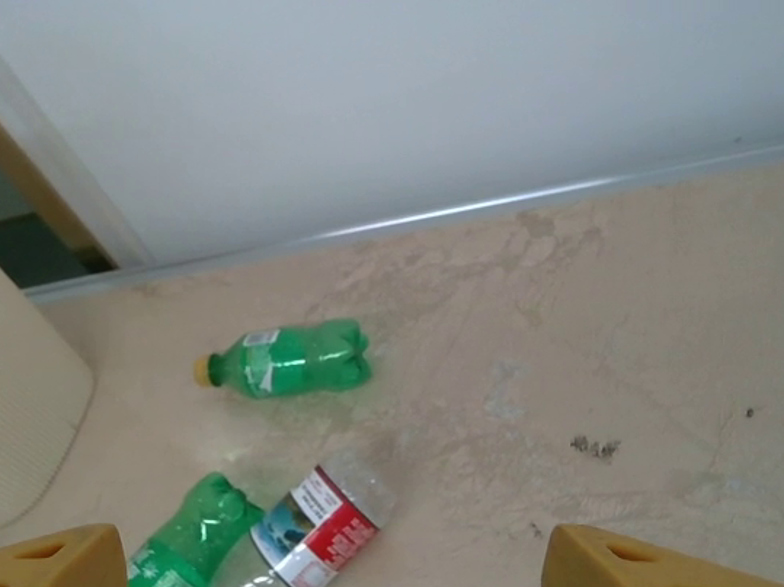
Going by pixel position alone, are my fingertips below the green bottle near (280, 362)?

Yes.

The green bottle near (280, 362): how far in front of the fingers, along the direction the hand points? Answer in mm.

That'd be 353 mm.

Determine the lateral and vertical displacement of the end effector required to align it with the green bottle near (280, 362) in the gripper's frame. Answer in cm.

Move the gripper 4.7 cm left and 15.7 cm down.

